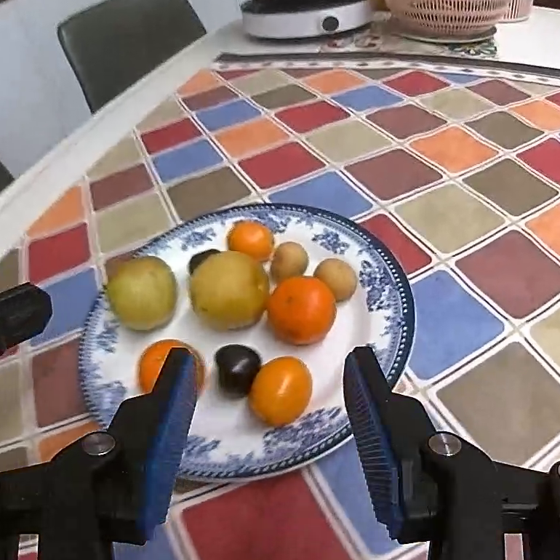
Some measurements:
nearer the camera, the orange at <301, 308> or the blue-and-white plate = blue-and-white plate
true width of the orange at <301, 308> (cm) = 3.9
